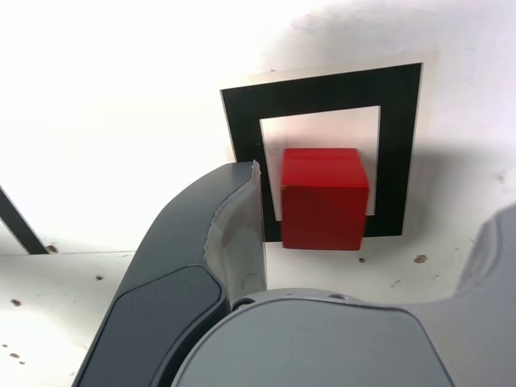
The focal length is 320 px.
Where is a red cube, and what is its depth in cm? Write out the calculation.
Pixel: (325, 187)
Opposite edges: (281, 199), (367, 199)
Apparent size = 367 - 281 = 86 px
Real size ≈ 3.8 cm
Depth = focal length · real size / apparent size = 320 · 3.8 / 86 = 14.1 cm
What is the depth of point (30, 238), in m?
0.244
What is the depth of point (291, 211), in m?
0.150
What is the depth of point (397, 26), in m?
0.137
